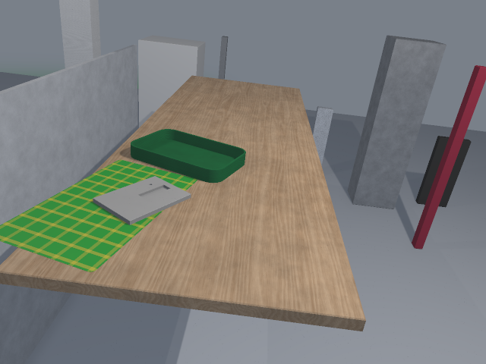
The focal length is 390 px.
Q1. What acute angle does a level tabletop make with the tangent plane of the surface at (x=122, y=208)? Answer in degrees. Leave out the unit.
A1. 0

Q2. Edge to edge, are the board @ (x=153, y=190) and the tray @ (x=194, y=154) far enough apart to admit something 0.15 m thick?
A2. No.

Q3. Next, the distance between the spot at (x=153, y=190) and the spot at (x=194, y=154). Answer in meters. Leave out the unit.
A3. 0.29

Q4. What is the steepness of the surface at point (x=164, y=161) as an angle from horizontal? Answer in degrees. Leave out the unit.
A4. 89

